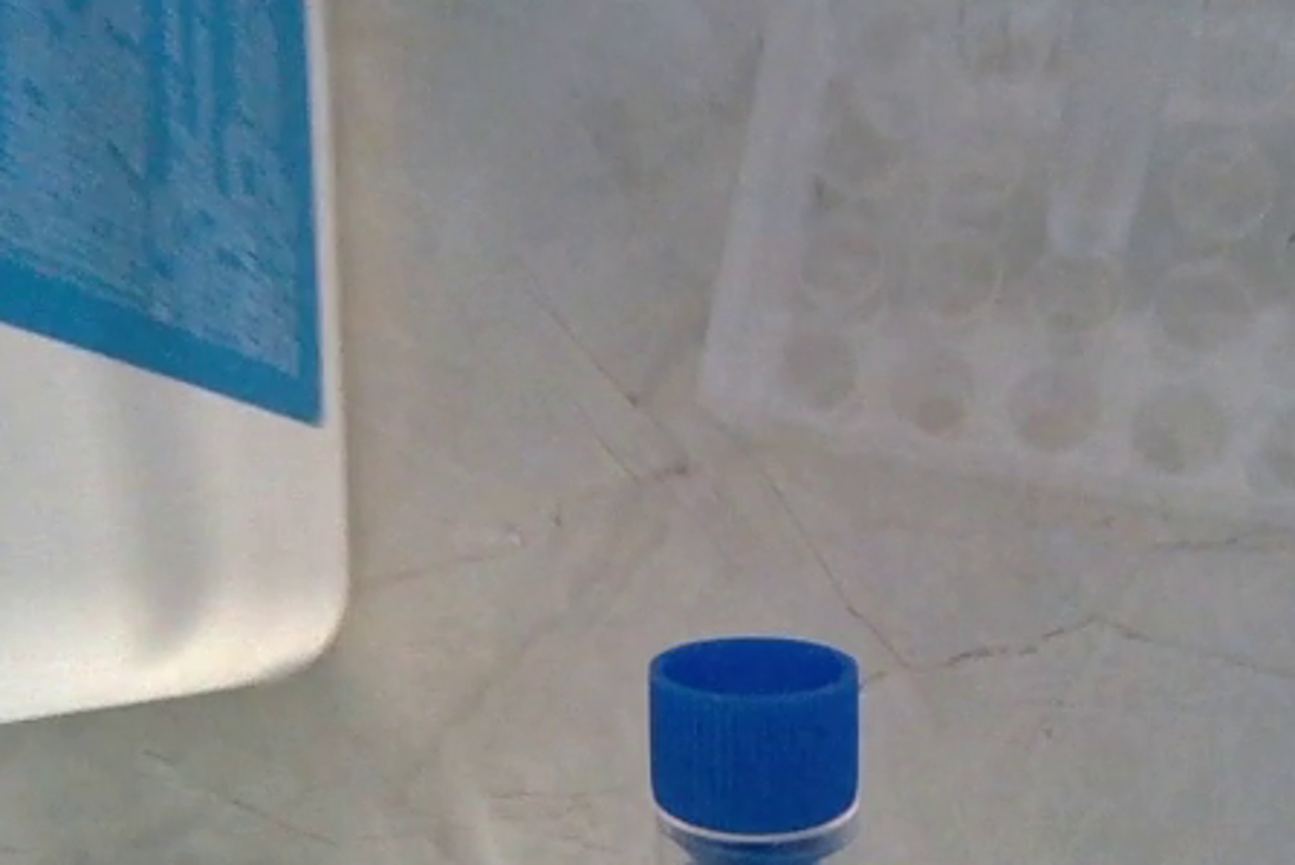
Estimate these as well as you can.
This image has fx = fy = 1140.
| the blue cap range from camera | 8 centimeters |
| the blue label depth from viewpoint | 17 centimeters |
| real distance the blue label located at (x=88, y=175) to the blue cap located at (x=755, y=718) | 15 centimeters |
